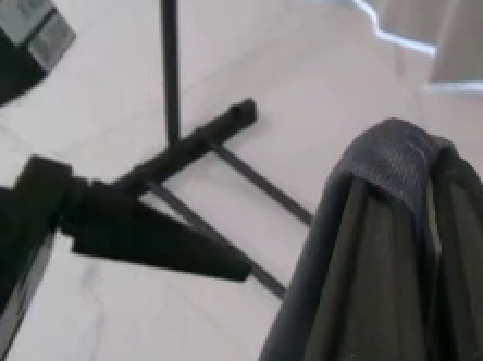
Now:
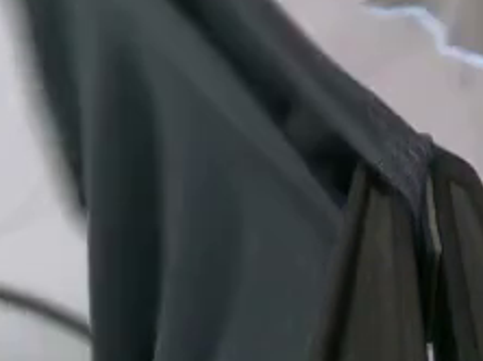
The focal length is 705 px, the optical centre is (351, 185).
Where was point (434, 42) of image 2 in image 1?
[369, 25]
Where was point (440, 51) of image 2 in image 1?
[375, 35]
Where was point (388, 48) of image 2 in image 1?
[318, 35]
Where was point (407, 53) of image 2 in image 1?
[340, 39]
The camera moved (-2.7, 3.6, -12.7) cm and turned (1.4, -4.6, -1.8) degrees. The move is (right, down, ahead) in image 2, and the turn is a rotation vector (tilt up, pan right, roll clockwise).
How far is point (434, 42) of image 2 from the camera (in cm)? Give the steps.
Match in image 1: (369, 25)
Lens distortion: small
Corrected for the turn = (369, 25) rotated by (-1.4, 4.6, 1.8) degrees = (430, 44)
Shift in x = 430 − 434 = -4 px, too small to triangulate
Depth by eye ≈ 175.4 cm
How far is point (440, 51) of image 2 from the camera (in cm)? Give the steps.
Match in image 1: (375, 35)
Lens distortion: small
Corrected for the turn = (375, 35) rotated by (-1.4, 4.6, 1.8) degrees = (436, 54)
Shift in x = 436 − 440 = -4 px, too small to triangulate
Depth by eye ≈ 173.8 cm
